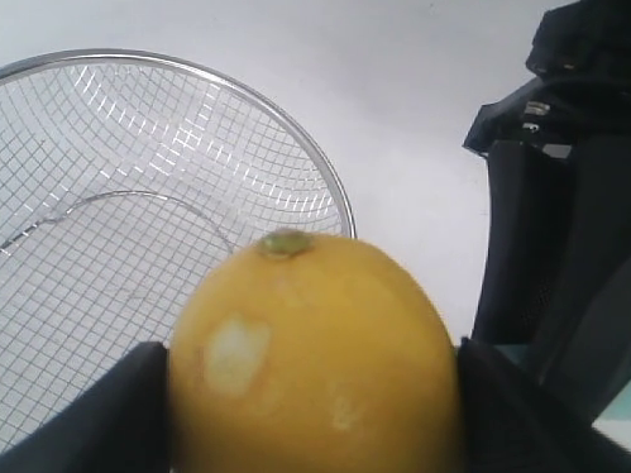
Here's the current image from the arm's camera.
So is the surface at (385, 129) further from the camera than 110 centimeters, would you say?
nope
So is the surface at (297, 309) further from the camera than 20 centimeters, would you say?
nope
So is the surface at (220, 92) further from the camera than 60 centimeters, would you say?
nope
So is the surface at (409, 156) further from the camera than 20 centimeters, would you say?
yep
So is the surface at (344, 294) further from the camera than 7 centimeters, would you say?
yep
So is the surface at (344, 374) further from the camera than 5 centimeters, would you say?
yep
